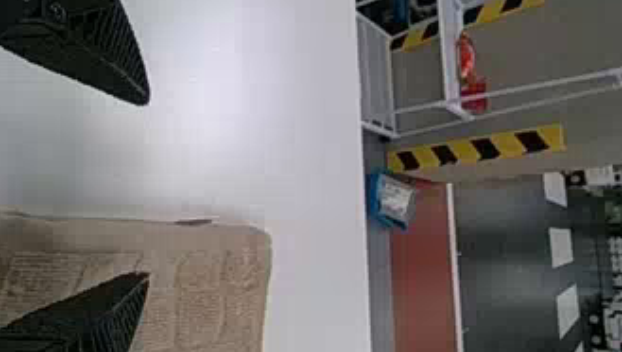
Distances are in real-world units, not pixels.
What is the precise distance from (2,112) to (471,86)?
177.5 centimetres

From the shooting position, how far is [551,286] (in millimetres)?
5325

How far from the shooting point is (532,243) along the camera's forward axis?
4798 mm

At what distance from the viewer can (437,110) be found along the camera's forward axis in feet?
6.43

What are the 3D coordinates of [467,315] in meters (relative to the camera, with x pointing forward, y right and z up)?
(2.919, 1.123, -0.999)

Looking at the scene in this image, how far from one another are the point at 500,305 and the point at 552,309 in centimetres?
239.8

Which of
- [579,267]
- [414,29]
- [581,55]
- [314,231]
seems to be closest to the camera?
[314,231]

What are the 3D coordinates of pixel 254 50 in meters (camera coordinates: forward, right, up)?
(0.315, -0.044, 0.096)

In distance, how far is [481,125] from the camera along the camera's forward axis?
183.9cm

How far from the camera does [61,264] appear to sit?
0.19 meters

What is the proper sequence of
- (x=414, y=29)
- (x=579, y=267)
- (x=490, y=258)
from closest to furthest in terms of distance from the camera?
(x=414, y=29), (x=490, y=258), (x=579, y=267)

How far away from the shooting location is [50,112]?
0.20m

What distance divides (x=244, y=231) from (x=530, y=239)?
5163 mm

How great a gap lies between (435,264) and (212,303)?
252.7 centimetres

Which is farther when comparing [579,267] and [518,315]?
[579,267]

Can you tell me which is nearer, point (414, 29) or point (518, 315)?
point (414, 29)

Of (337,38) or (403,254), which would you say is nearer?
(337,38)

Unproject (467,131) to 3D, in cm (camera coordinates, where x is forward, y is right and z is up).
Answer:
(188.1, 71.3, 20.1)

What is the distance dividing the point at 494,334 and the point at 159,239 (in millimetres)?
3681

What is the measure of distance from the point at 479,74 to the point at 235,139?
1835 millimetres

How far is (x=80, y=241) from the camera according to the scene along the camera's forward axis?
0.20 metres

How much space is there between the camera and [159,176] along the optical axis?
0.800 feet

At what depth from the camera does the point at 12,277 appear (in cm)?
18.0
